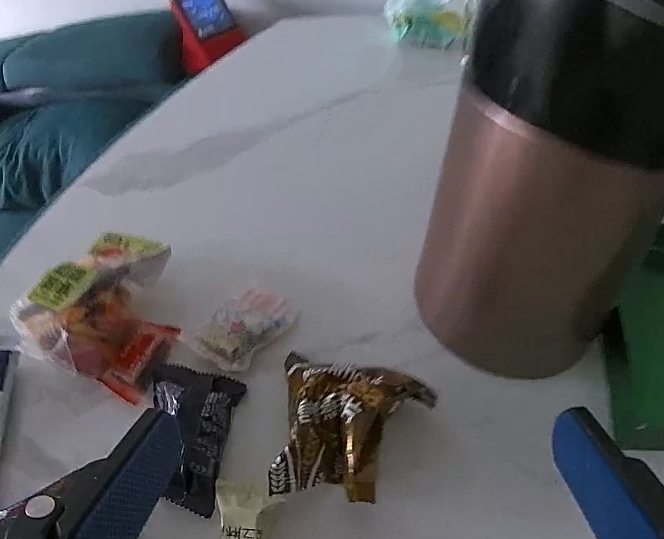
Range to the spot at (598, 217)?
17.7 centimeters

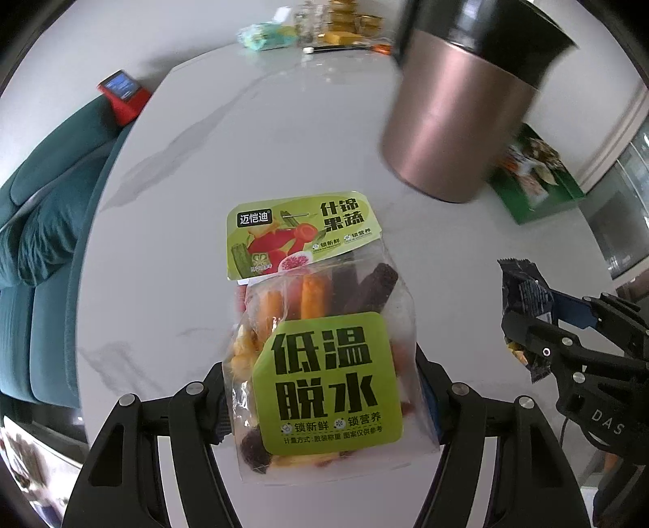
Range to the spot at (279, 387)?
6.5 centimeters

